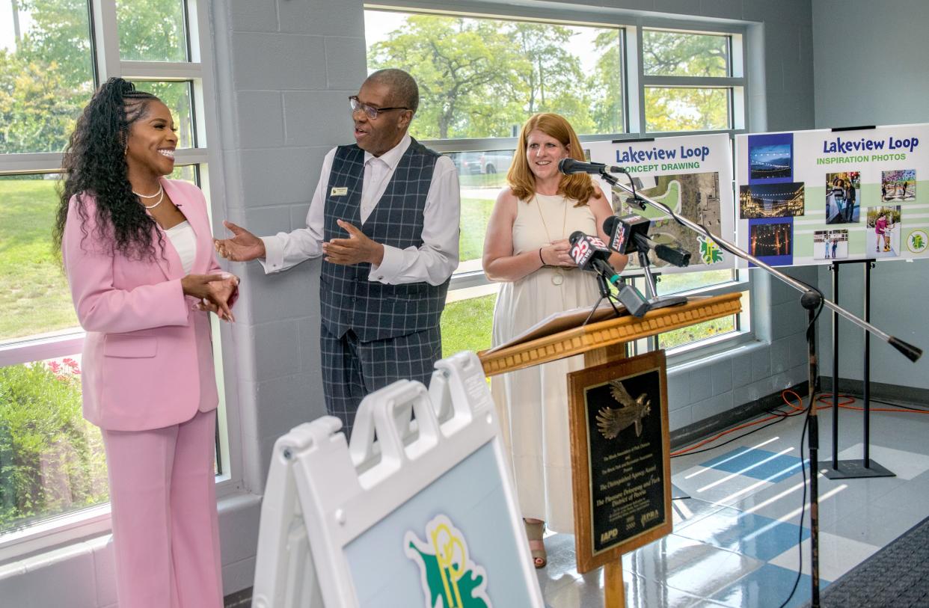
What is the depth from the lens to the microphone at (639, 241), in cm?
200.4
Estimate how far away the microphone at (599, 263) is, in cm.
199.3
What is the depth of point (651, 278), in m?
1.996
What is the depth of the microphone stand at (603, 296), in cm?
203.5
